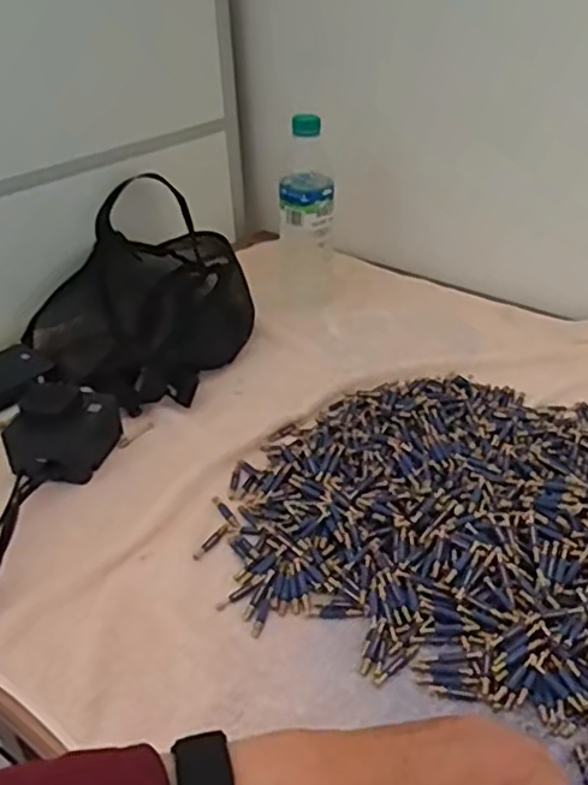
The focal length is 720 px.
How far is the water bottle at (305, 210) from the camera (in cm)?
85.0
